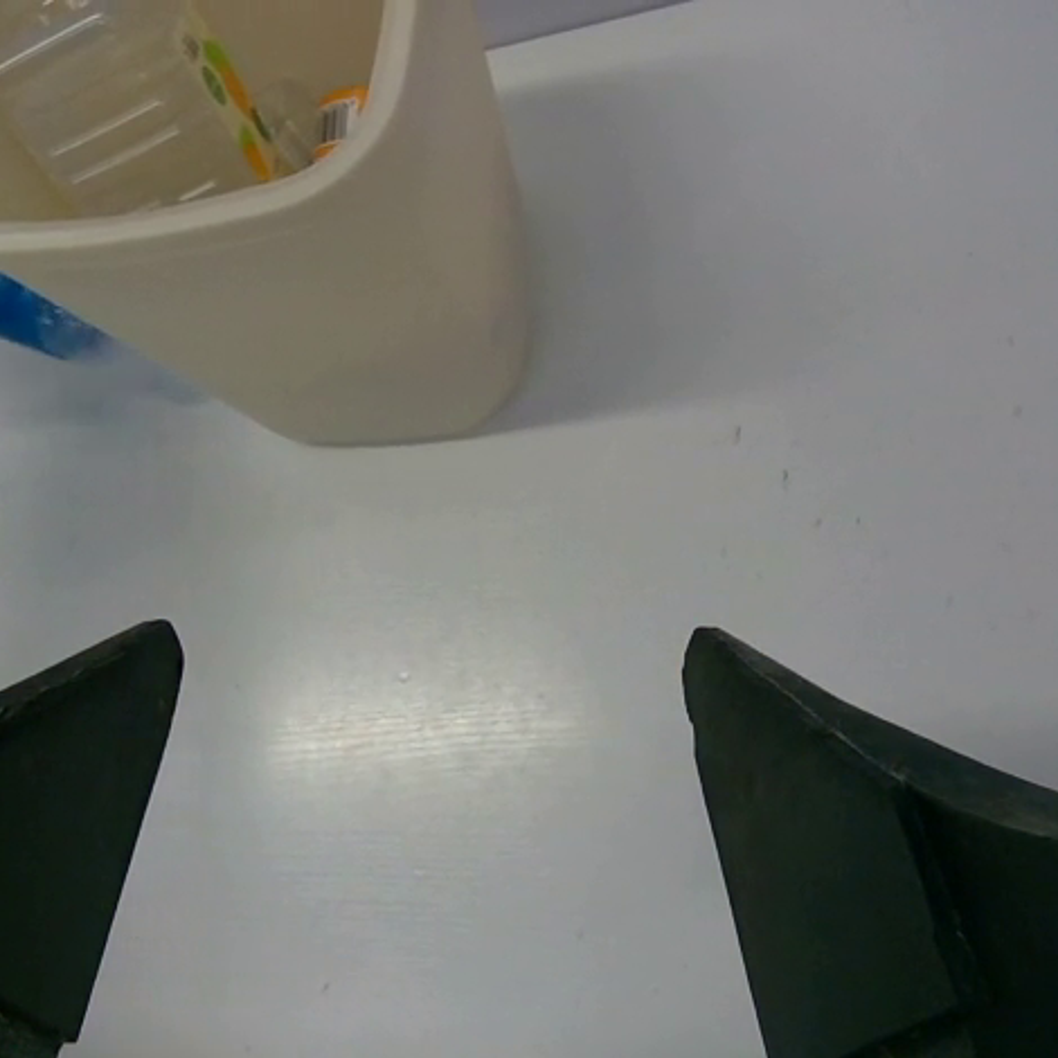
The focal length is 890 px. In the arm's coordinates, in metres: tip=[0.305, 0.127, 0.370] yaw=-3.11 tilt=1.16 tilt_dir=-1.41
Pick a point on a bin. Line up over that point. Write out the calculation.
Bin: at (343, 298)
Where the gripper would land: (648, 734)
Gap right in the picture ≈ -0.088 m
Gap up in the picture ≈ 0.159 m
Picture right, in the arm's axes = (cos(yaw), sin(yaw)) = (cos(-3.11), sin(-3.11)) = (-1.000, -0.032)
Picture up, in the arm's axes = (-sin(yaw), cos(yaw)) = (0.032, -1.000)
Move = gap right × picture right + gap up × picture up = -0.088 × (-1.000, -0.032) + 0.159 × (0.032, -1.000) = (0.093, -0.156) m
New position = tip + move = (0.305, 0.127) + (0.093, -0.156) = (0.398, -0.029) m
Distance to move = √(0.093² + (-0.156)²) = 0.182 m
Already lined up (within 0.02 m)? 0.182 ≥ 0.02, so no
